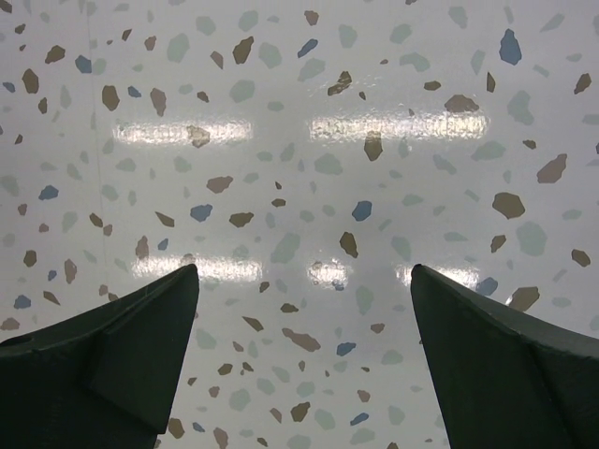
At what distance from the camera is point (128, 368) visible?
9.1 cm

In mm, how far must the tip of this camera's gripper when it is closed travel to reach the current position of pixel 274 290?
134

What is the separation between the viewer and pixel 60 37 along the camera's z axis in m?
0.280

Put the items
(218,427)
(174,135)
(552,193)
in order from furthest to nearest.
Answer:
(218,427) > (174,135) > (552,193)

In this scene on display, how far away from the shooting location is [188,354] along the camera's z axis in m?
0.298

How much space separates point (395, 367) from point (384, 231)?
101 millimetres

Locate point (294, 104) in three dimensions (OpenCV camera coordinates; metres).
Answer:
(-0.009, -0.088, 0.257)

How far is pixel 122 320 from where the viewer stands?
0.089 meters

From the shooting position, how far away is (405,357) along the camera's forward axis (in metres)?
0.268

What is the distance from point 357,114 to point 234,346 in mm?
198

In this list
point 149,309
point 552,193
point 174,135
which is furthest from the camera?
point 174,135

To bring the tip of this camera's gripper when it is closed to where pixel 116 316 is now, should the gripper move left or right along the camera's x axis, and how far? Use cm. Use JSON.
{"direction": "left", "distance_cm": 4.6}

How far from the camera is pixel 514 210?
24.2cm

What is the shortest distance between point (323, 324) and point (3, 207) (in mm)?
287

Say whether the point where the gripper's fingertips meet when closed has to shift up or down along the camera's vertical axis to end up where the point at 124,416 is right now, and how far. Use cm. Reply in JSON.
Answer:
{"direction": "down", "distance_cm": 2.8}

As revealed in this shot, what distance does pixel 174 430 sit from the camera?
1.019 feet

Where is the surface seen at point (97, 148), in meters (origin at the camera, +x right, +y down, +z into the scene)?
(-0.165, -0.065, 0.287)

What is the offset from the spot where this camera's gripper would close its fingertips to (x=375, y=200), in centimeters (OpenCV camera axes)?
(4.9, -3.8, 10.7)

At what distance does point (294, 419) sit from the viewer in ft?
0.952

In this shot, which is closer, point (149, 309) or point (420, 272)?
point (149, 309)

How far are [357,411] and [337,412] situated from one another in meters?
0.015

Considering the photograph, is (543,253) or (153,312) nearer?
(153,312)

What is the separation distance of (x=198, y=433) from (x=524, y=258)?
0.288 m

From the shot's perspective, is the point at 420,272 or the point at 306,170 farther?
the point at 306,170

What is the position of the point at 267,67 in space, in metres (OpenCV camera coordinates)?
(-0.028, -0.114, 0.257)

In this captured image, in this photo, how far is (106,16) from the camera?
0.890 feet
